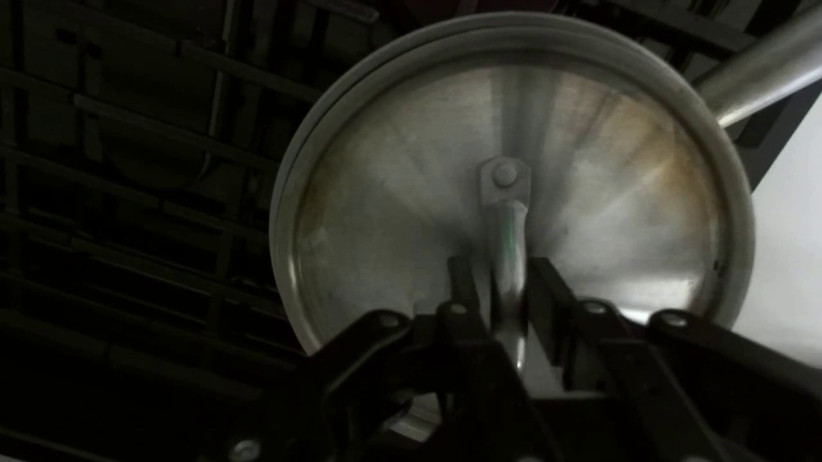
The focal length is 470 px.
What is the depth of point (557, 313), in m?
0.135
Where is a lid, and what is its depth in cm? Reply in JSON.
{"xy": [529, 87], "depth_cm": 17.2}
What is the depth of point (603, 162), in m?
0.175
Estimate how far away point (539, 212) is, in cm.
17.8
